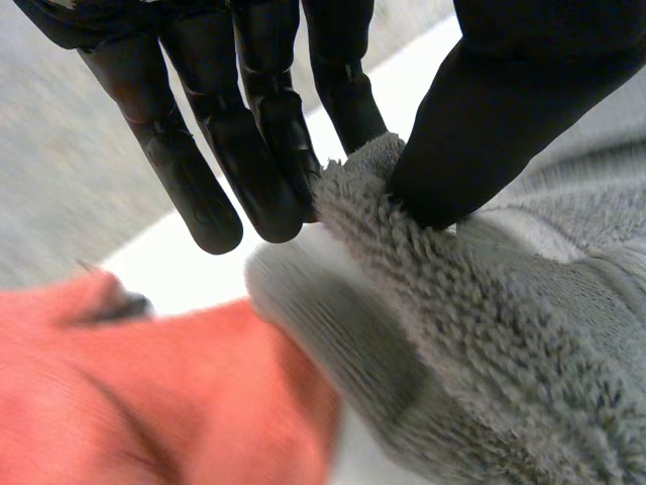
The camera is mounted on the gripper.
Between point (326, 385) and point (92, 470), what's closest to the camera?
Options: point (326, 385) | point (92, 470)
point (92, 470)
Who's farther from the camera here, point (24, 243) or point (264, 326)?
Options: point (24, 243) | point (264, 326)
point (24, 243)
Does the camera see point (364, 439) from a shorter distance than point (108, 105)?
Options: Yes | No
Yes
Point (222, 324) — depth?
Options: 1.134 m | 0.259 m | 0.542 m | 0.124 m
0.259 m
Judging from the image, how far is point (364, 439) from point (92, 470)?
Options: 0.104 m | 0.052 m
0.104 m
